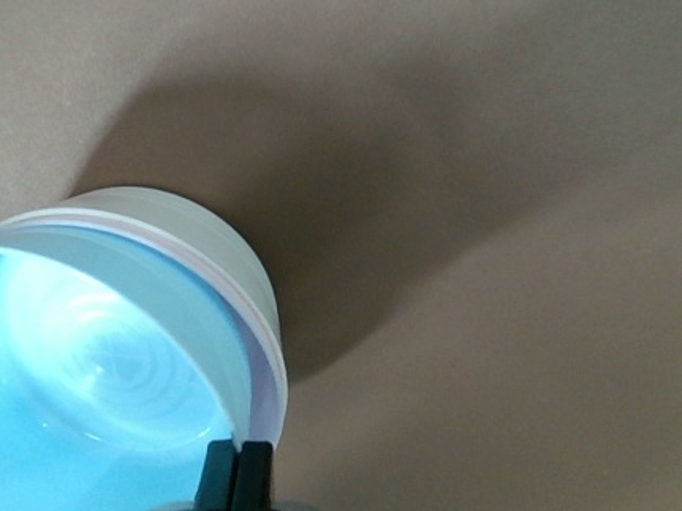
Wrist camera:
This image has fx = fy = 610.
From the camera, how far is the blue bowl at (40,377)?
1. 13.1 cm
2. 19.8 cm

2

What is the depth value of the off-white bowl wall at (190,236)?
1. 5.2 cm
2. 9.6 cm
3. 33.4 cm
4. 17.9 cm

4

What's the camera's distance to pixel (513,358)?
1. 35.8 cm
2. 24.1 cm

2

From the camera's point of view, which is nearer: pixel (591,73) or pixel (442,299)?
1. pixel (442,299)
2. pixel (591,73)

2

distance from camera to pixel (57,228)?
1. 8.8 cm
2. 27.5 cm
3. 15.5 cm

3

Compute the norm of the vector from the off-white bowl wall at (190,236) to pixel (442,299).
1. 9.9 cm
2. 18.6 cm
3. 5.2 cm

1

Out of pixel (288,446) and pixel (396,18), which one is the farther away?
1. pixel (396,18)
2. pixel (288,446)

2

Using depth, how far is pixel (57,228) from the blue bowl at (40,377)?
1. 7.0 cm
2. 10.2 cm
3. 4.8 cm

1

